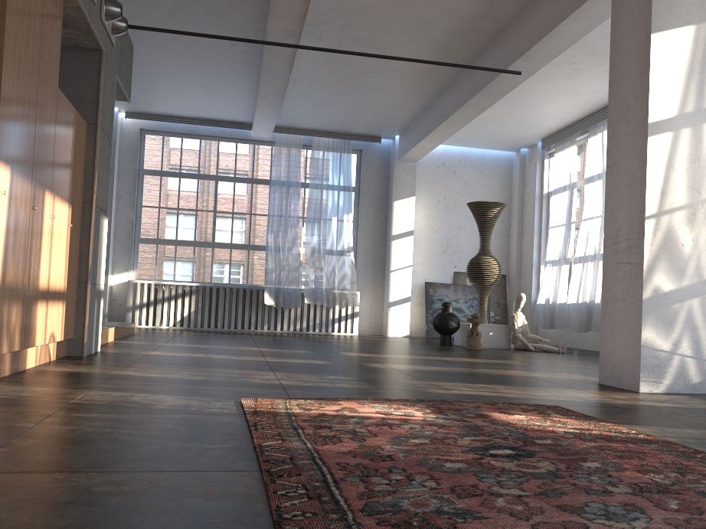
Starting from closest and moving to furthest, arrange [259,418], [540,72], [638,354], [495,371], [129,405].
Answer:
[259,418], [129,405], [638,354], [495,371], [540,72]

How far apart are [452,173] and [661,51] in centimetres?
905

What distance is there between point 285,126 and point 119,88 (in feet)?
20.1

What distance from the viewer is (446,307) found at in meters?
10.7

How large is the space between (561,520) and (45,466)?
1524mm

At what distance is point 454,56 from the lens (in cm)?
915

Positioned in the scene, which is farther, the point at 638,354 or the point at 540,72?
the point at 540,72

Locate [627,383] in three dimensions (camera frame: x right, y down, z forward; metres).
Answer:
(2.09, 0.91, 5.08)

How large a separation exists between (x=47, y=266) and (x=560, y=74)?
742cm

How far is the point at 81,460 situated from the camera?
2.19 metres

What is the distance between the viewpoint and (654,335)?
16.3 ft

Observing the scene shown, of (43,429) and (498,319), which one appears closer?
(43,429)

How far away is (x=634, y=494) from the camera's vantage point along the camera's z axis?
6.50ft

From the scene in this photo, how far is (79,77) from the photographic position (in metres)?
6.11

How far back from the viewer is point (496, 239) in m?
14.2

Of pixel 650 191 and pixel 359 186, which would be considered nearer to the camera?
pixel 650 191

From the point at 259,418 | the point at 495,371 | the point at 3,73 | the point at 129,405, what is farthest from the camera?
the point at 495,371

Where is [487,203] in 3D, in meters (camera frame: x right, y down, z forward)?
(2.12, -0.97, 10.66)

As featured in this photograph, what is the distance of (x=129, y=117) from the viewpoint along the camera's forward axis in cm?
1275

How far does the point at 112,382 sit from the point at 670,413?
132 inches

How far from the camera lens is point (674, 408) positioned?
4.08 metres

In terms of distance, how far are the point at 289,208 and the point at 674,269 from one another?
9137 mm

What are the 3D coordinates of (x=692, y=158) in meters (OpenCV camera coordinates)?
(2.58, -0.80, 5.10)
